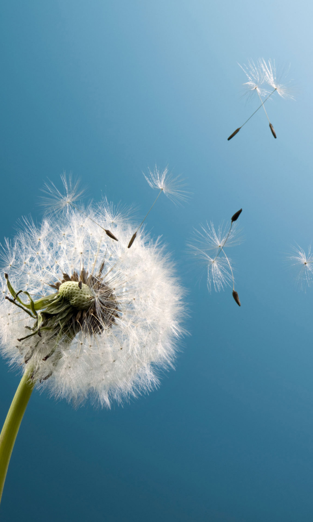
Prompt: How far is the seed with feathery bristles @ <166, 187> from me, looking through this camera? Reply in plain English.
Response: The distance from the camera to the seed with feathery bristles @ <166, 187> is 116 millimeters.

Prompt: Before I do anything, I need to know how wide the seed with feathery bristles @ <166, 187> is. Reply in plain English.
Response: The physical width of the seed with feathery bristles @ <166, 187> comes out to 9 millimeters.

Prompt: Looking at this picture, how long is the seed with feathery bristles @ <166, 187>? Reply in plain English.
Response: The longest side of the seed with feathery bristles @ <166, 187> is approximately 16 millimeters.

